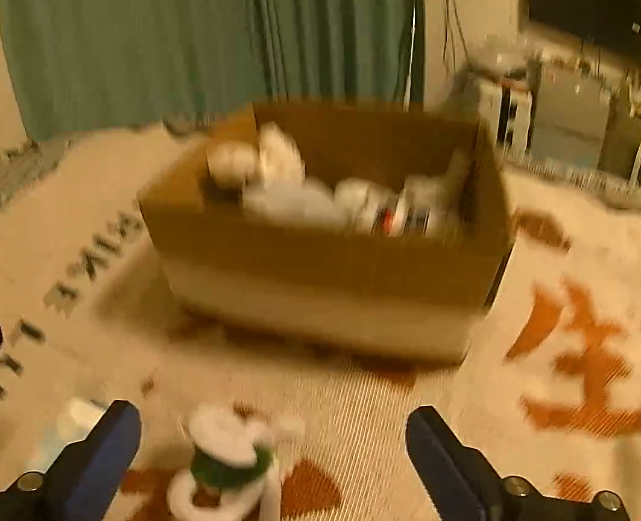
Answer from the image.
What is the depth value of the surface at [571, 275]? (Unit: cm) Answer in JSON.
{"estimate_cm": 29.7}

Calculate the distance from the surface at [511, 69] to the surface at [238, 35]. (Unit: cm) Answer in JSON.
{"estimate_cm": 134.1}

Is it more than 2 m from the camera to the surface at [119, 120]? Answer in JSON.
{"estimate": false}

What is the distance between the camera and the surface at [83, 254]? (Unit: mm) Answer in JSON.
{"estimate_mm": 338}

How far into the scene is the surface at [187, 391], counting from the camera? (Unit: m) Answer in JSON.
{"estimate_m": 0.224}

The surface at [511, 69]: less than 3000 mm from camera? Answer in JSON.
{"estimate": true}

